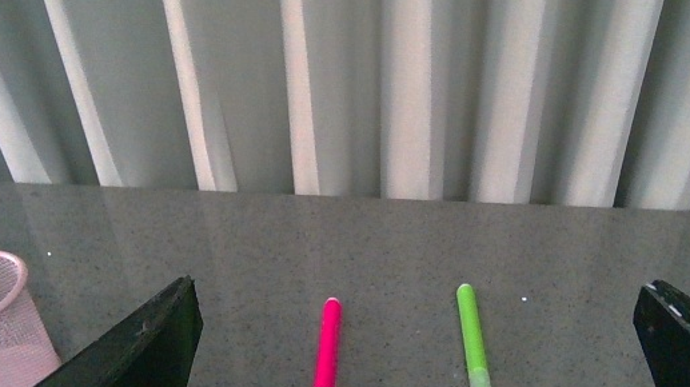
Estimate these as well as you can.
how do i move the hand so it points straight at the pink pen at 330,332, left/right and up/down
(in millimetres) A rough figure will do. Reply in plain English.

In its own frame, the gripper should go toward the pink pen at 330,332 by 37 mm left and 257 mm down.

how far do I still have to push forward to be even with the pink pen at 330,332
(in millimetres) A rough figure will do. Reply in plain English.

Along where the gripper points, the separation between its tips and the pink pen at 330,332 is 234 mm.

